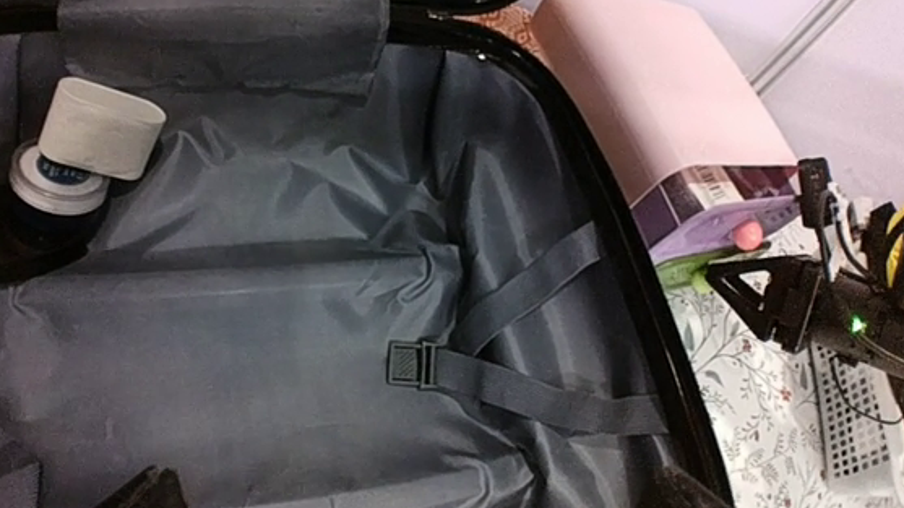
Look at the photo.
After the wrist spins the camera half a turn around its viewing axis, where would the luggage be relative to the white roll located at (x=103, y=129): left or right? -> left
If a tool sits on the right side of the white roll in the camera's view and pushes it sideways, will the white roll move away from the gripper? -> yes
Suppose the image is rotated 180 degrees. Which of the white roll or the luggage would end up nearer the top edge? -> the luggage
